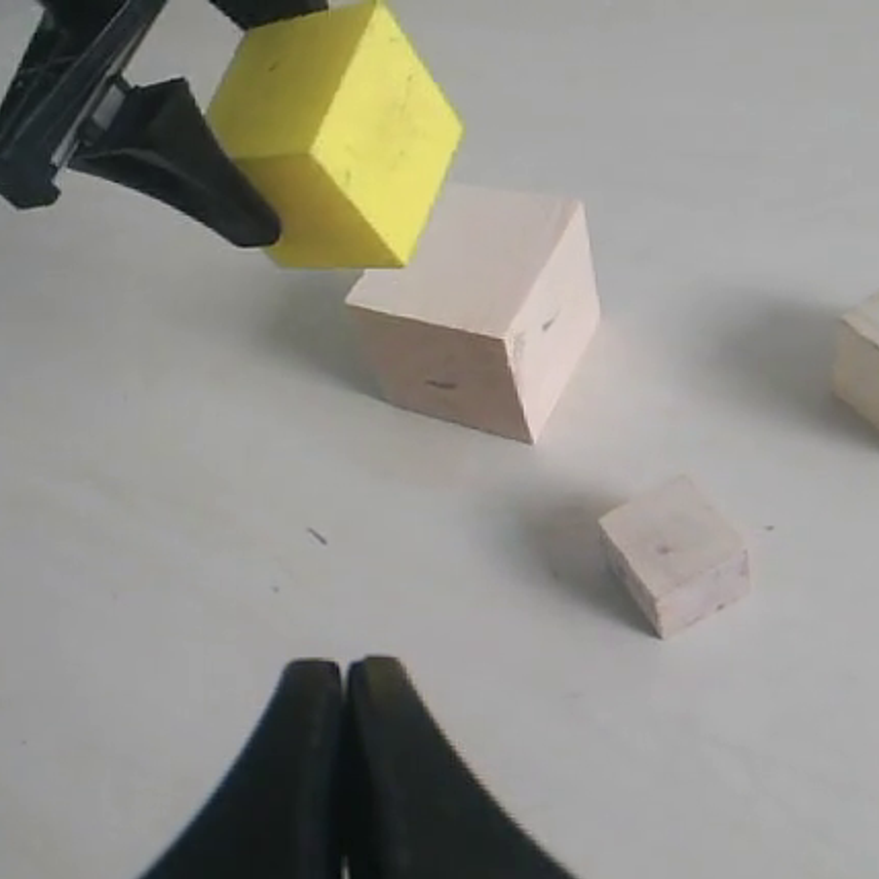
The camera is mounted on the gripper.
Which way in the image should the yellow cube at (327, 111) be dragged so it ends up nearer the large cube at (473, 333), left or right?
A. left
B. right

B

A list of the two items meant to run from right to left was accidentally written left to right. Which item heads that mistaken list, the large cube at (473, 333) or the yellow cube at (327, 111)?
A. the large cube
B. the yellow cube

B

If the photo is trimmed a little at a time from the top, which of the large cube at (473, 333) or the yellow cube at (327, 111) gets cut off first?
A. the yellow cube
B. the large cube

A

